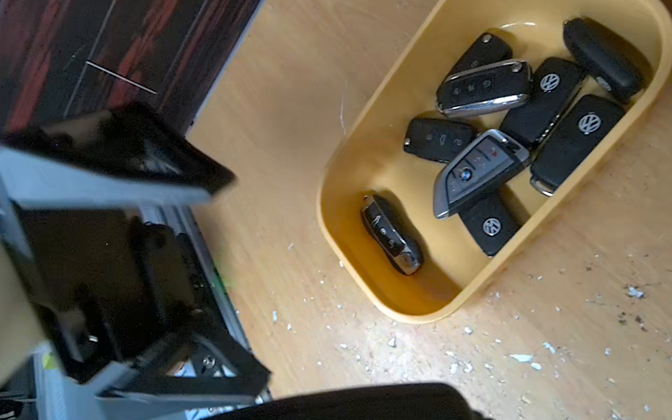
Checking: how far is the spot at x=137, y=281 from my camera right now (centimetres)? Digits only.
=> 18.7
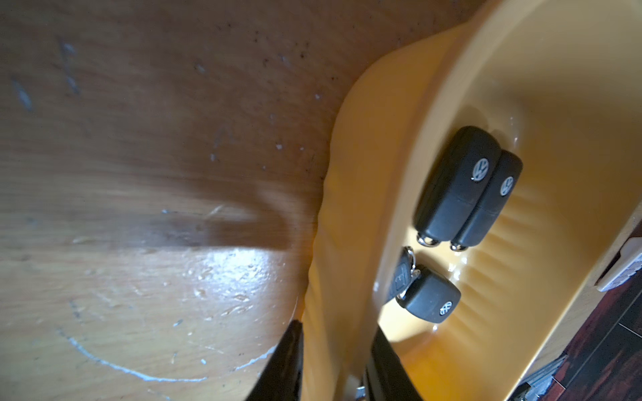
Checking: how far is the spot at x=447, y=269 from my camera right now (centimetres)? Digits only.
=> 18.1
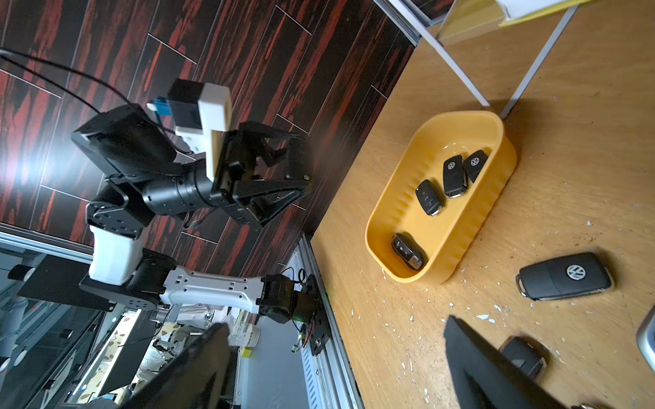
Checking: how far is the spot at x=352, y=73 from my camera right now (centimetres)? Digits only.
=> 72.0
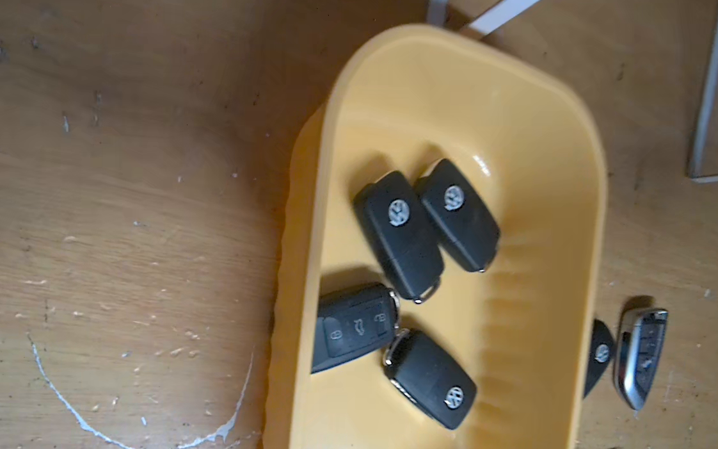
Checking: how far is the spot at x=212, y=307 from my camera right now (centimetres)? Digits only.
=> 20.2
